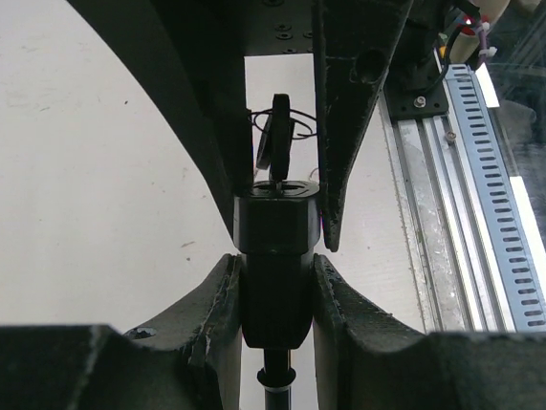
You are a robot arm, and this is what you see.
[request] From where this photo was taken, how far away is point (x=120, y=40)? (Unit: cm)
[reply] Roughly 9.1 centimetres from the viewpoint.
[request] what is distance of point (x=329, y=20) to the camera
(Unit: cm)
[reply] 8.4 centimetres or so.
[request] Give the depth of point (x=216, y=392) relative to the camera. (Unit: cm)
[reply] Roughly 7.0 centimetres from the viewpoint.
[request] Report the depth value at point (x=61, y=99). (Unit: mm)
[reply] Its depth is about 484 millimetres.
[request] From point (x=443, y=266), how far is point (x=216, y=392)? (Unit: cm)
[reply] They're about 36.8 centimetres apart.
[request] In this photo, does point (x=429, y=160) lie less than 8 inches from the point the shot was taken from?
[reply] Nope.
